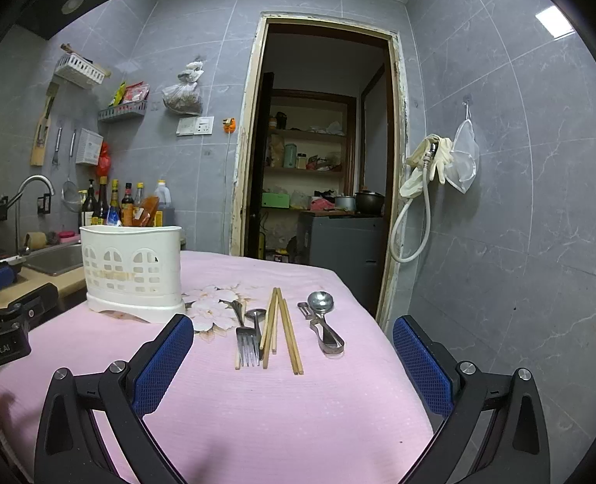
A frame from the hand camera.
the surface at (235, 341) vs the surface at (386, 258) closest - The surface at (235, 341).
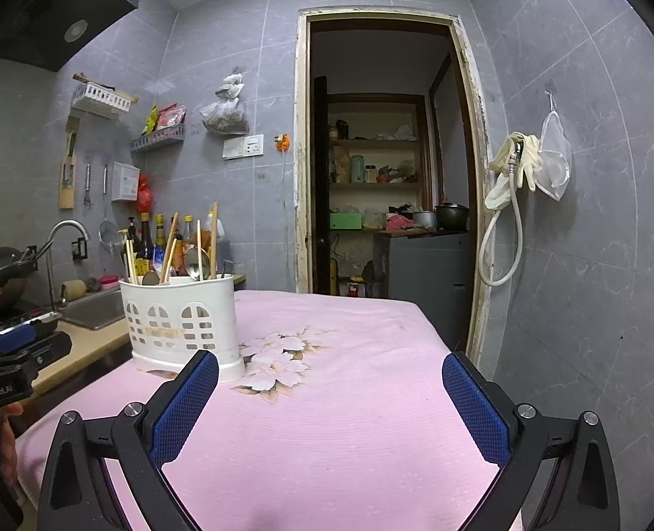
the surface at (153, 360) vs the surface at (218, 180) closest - The surface at (153, 360).
